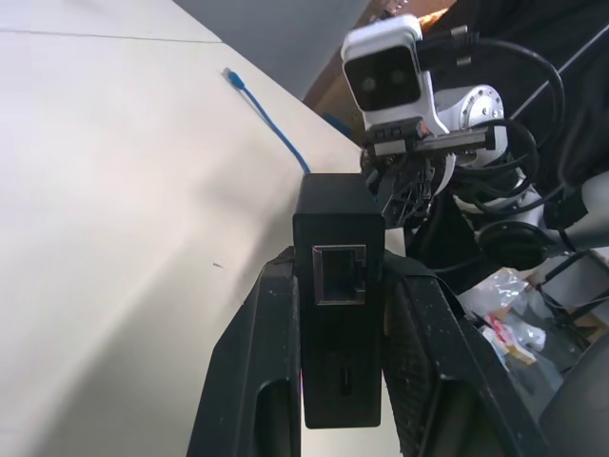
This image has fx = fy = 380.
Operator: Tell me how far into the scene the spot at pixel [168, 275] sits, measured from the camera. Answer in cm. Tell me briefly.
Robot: About 21.9 cm from the camera.
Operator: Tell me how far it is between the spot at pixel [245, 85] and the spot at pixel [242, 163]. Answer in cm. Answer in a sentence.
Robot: That's roughly 25.5 cm.
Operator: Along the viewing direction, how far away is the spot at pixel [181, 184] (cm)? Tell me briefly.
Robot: 29.3 cm, roughly.
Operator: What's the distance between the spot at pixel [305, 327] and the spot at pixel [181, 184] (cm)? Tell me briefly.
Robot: Straight line: 23.6 cm.
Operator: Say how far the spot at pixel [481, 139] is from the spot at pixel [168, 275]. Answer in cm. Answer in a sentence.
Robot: I get 19.4 cm.
